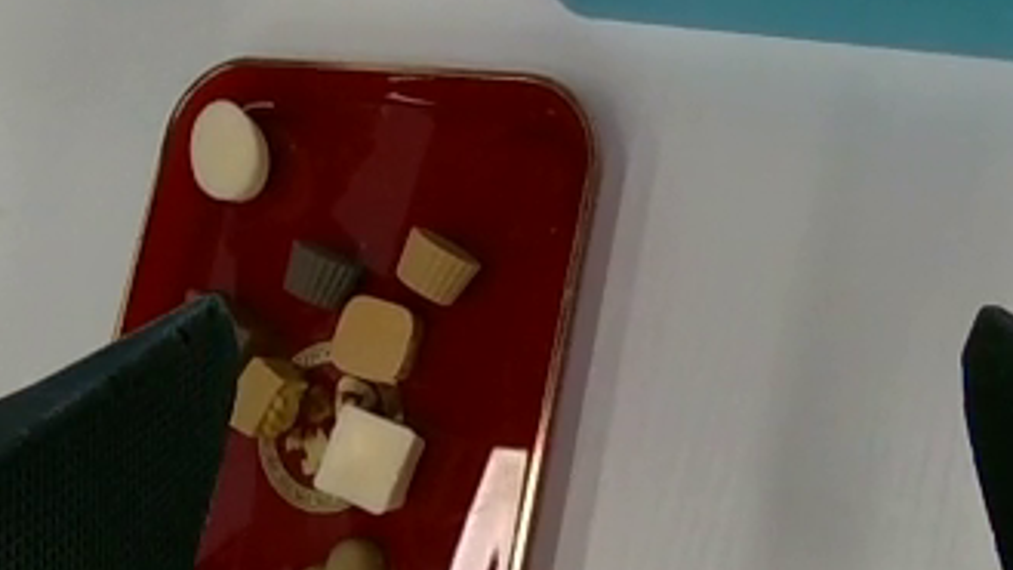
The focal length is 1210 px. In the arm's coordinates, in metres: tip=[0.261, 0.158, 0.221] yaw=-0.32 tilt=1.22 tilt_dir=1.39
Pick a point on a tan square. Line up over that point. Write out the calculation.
Tan square: pixel (377, 337)
Spot straight below the gripper: (882, 475)
Offset right in the picture ≈ -0.155 m
Offset up in the picture ≈ 0.047 m
Picture right, in the arm's axes = (cos(yaw), sin(yaw)) = (cos(-0.32), sin(-0.32)) = (0.949, -0.315)
Picture up, in the arm's axes = (-sin(yaw), cos(yaw)) = (0.315, 0.949)
Move = offset right × picture right + offset up × picture up = -0.155 × (0.949, -0.315) + 0.047 × (0.315, 0.949) = (-0.132, 0.093) m
New position = tip + move = (0.261, 0.158) + (-0.132, 0.093) = (0.129, 0.251) m
Distance to move = √((-0.132)² + 0.093²) = 0.161 m
Lined up already (within 0.02 m)? 0.161 ≥ 0.02, so no
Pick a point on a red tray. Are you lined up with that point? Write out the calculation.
Red tray: pixel (478, 158)
Spot straight below the gripper: (882, 475)
Offset right in the picture ≈ -0.126 m
Offset up in the picture ≈ 0.106 m
Picture right, in the arm's axes = (cos(yaw), sin(yaw)) = (cos(-0.32), sin(-0.32)) = (0.949, -0.315)
Picture up, in the arm's axes = (-sin(yaw), cos(yaw)) = (0.315, 0.949)
Move = offset right × picture right + offset up × picture up = -0.126 × (0.949, -0.315) + 0.106 × (0.315, 0.949) = (-0.086, 0.140) m
New position = tip + move = (0.261, 0.158) + (-0.086, 0.140) = (0.175, 0.298) m
Distance to move = √((-0.086)² + 0.140²) = 0.164 m
Lined up (within 0.02 m)? 0.164 ≥ 0.02, so no
